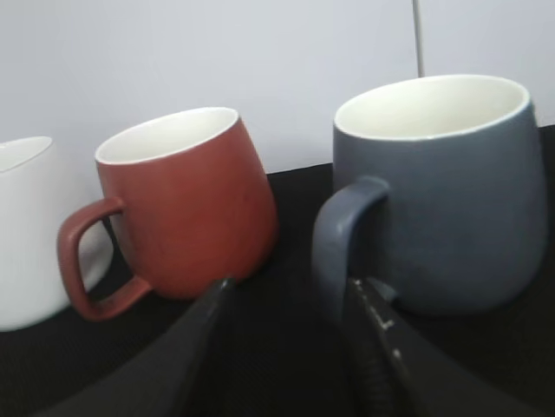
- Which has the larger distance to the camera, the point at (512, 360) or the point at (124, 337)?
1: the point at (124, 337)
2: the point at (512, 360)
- 1
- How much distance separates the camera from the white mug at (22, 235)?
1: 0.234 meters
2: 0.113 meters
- 1
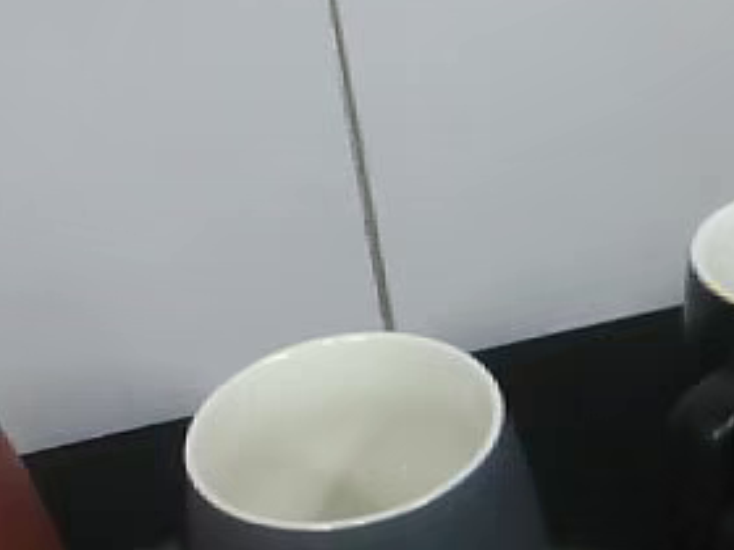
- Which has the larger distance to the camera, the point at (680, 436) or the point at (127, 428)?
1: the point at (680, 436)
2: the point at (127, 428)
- 2
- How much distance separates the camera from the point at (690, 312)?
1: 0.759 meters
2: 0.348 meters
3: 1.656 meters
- 2
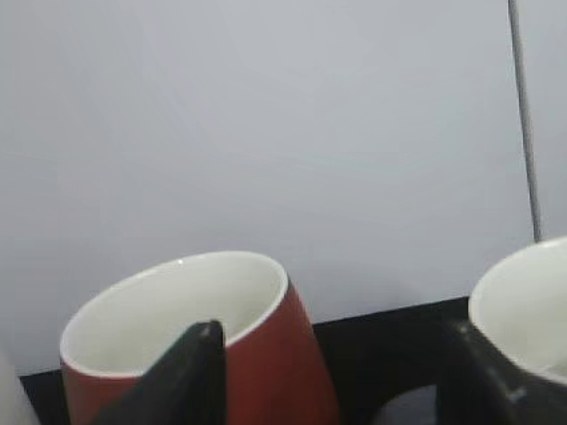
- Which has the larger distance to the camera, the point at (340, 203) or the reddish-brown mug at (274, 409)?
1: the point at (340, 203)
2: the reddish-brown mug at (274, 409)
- 1
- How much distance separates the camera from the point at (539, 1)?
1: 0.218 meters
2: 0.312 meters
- 2
